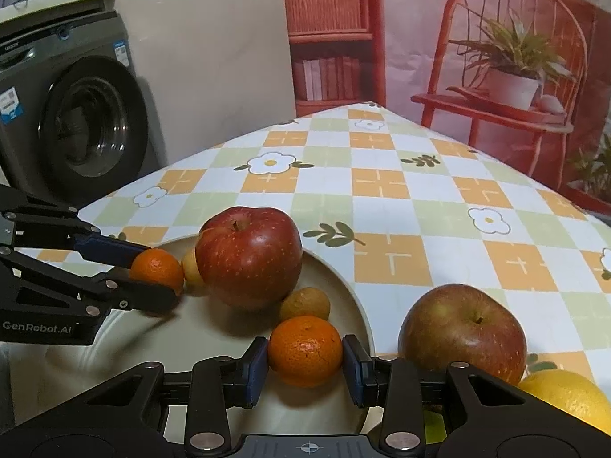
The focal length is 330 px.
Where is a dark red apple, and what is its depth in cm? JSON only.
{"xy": [248, 250], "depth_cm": 16.6}
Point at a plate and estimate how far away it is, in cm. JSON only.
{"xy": [203, 329], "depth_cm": 20.1}
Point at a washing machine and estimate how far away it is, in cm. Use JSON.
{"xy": [57, 92], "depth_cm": 63.0}
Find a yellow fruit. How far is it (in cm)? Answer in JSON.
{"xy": [569, 391], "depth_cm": 10.4}
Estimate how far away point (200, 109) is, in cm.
106.3
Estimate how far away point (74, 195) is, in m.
0.773
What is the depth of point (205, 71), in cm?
96.1
